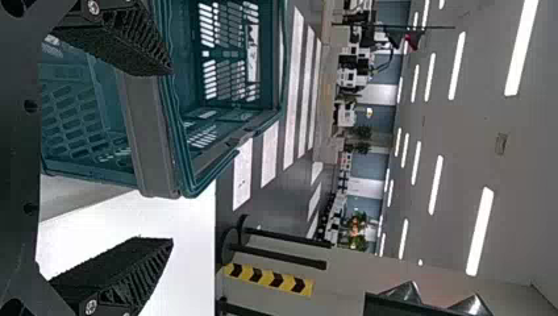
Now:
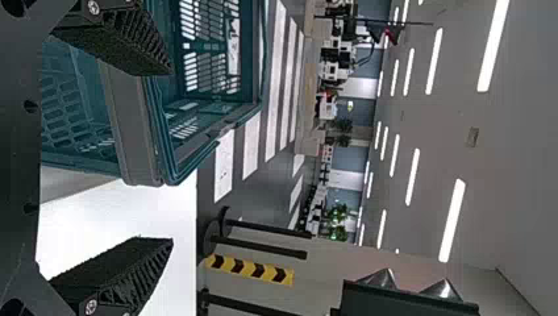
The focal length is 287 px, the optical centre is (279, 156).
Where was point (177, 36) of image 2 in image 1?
[196, 44]
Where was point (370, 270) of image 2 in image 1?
[392, 282]
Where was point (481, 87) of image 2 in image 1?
[508, 91]
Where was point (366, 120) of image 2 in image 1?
[386, 127]
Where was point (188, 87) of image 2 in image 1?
[208, 95]
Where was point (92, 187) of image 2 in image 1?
[109, 198]
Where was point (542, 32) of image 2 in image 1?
out of view
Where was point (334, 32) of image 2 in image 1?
[352, 39]
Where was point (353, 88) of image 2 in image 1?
[372, 95]
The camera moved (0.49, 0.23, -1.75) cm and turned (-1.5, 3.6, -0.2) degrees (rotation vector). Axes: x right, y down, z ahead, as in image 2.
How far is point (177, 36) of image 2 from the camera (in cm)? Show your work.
Same point in image 1: (196, 44)
Lens distortion: small
Corrected for the turn = (196, 44) rotated by (1.5, -3.6, 0.2) degrees = (175, 32)
Parallax in y = 32 − 36 = -4 px, too small to triangulate
Depth ≈ 49.0 cm
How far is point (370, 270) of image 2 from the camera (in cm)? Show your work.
Same point in image 1: (392, 282)
Lens distortion: small
Corrected for the turn = (392, 282) rotated by (1.5, -3.6, 0.2) degrees = (370, 271)
Parallax in y = 271 − 270 = 1 px, too small to triangulate
Depth ≈ 259.8 cm
